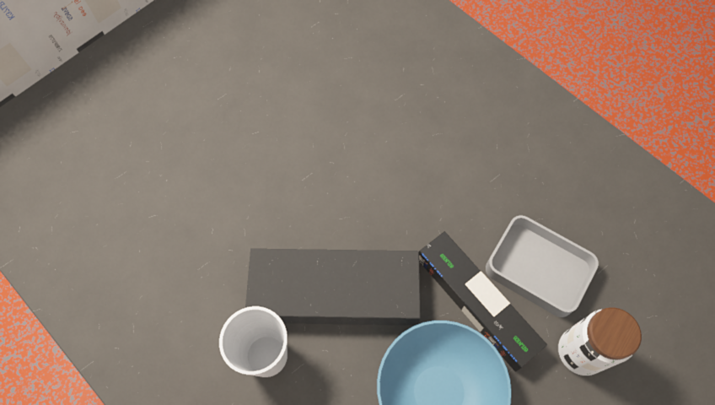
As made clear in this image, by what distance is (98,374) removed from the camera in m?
0.82

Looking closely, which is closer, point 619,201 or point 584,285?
point 584,285

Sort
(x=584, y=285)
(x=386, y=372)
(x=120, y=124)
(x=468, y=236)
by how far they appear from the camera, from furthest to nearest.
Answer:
(x=120, y=124) → (x=468, y=236) → (x=584, y=285) → (x=386, y=372)

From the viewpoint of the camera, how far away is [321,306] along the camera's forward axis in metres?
0.81

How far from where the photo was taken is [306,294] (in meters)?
0.81

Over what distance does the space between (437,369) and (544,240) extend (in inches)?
9.32

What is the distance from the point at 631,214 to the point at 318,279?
0.46 metres

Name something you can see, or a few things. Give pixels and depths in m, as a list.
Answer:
- tray (542, 266): 0.868 m
- jar (599, 341): 0.707 m

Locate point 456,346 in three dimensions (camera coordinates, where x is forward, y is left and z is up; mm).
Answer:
(811, -127, -185)

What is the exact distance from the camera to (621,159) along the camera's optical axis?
935 millimetres

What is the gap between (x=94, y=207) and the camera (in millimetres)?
912

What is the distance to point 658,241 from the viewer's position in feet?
2.90

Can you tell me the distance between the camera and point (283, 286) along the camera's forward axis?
81.9 cm

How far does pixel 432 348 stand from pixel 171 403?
0.34 m

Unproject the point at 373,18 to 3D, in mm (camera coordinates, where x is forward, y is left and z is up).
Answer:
(1041, -27, 304)

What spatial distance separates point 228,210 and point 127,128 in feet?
0.70

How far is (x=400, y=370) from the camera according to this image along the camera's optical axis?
2.640 ft

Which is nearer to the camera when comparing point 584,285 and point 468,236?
point 584,285
